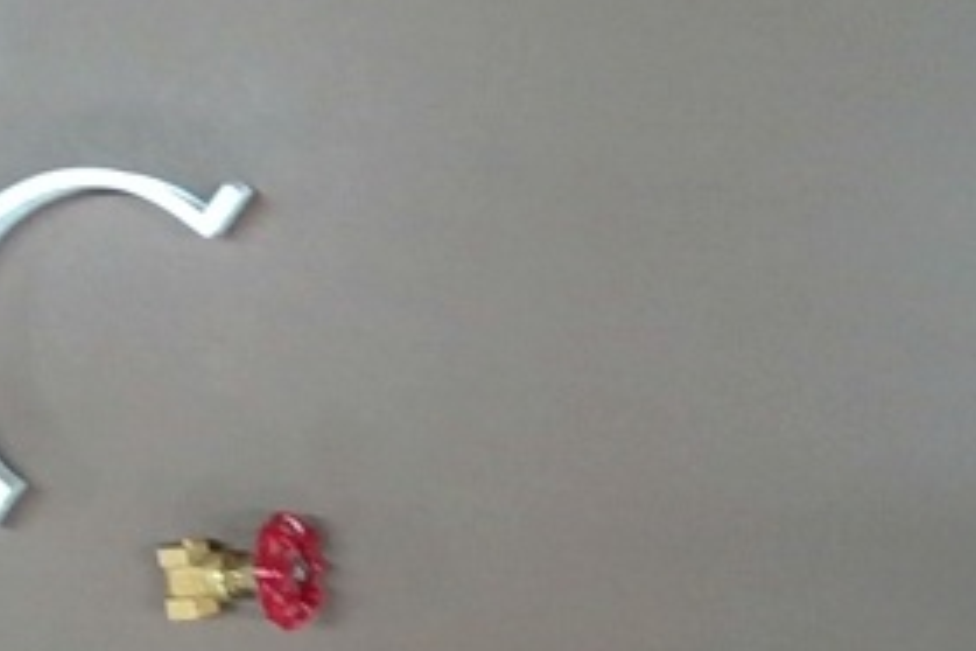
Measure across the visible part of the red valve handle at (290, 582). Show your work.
True size ≈ 5.1 cm
Endpoints: (290, 512), (290, 628)
Apparent size = 628 - 512 = 116 px
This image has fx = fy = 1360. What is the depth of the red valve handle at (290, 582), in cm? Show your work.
Distance from the camera = focal length × true size / apparent size = 1360 × 5.1 / 116 = 59.8 cm
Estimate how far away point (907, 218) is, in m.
0.583
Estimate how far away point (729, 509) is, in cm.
60.8
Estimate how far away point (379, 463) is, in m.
0.626
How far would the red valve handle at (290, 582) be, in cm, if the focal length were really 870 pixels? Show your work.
Distance from the camera = focal length × true size / apparent size = 870 × 5.1 / 116 = 38.2 cm
